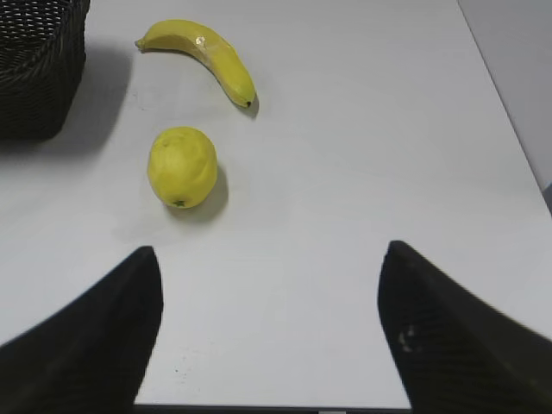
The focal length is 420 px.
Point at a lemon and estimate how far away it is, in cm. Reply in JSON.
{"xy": [181, 166], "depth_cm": 36.0}
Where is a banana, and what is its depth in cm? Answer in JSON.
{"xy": [207, 56], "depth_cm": 49.6}
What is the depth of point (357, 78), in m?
0.510
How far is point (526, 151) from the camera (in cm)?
43.8
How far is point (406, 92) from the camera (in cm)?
49.2
